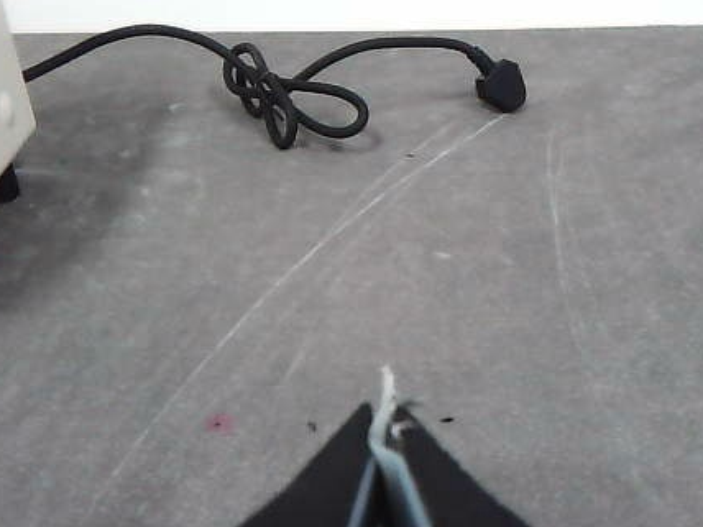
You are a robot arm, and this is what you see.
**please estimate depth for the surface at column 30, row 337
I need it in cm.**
Approx. 32.8 cm

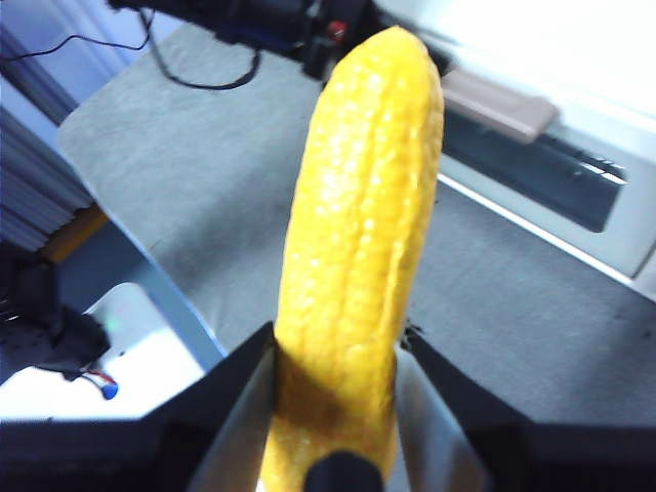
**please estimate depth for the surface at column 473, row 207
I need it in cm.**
Approx. 46.6 cm

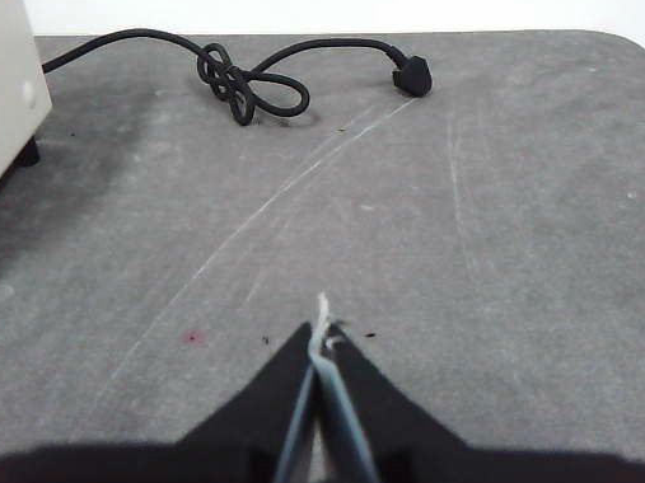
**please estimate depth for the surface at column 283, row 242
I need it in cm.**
Approx. 34.5 cm

